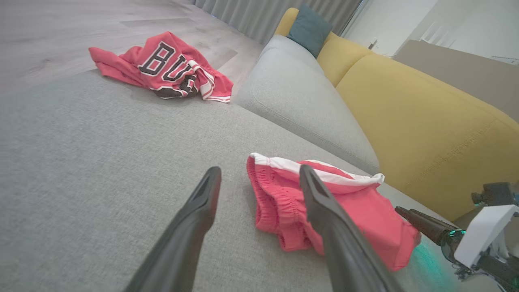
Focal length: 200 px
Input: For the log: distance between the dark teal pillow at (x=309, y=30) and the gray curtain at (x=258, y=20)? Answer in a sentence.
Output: The estimated distance from the gray curtain at (x=258, y=20) to the dark teal pillow at (x=309, y=30) is 1235 mm.
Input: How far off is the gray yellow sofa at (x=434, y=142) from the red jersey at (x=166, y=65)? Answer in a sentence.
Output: As the crow flies, the red jersey at (x=166, y=65) to the gray yellow sofa at (x=434, y=142) is 764 mm.
